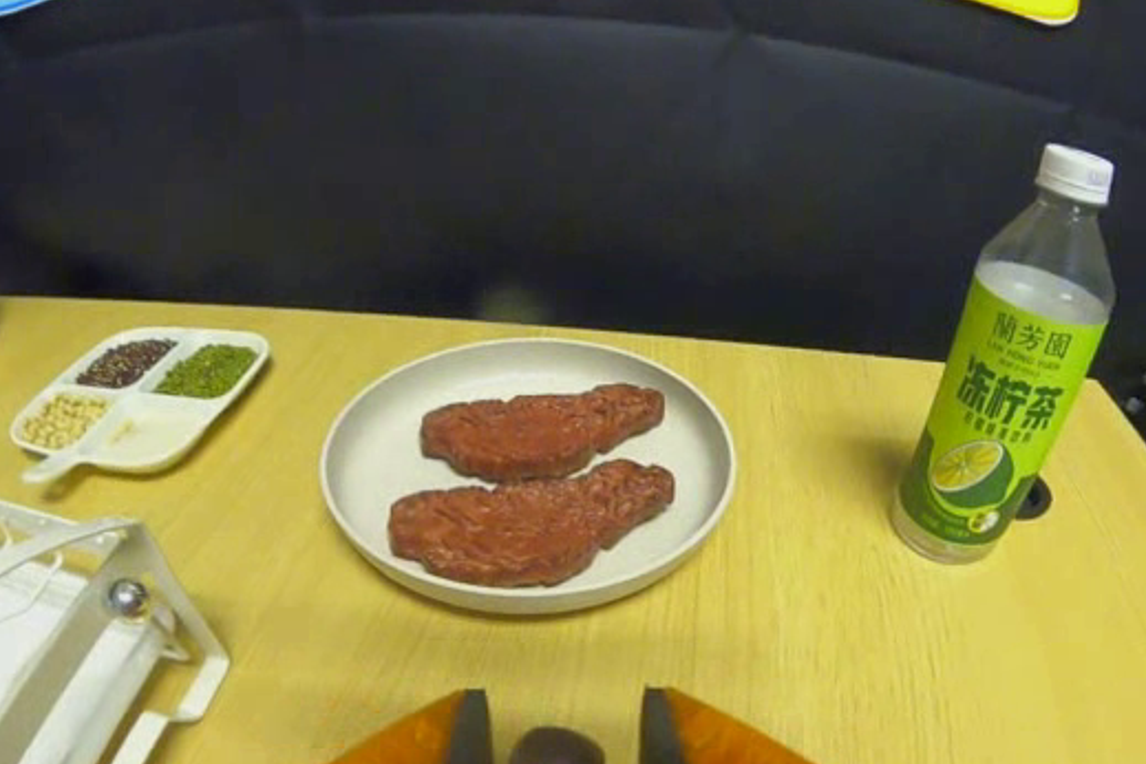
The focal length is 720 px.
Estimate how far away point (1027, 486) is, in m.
0.272
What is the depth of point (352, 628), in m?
0.275
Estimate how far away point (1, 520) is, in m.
0.227
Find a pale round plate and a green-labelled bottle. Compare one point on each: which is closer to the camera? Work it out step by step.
Pale round plate: pixel (374, 469), depth ≈ 34.7 cm
Green-labelled bottle: pixel (1043, 292), depth ≈ 22.7 cm
Compare the depths: 22.7 < 34.7
Answer: green-labelled bottle
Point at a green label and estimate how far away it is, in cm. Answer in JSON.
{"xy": [1012, 380], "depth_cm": 24.5}
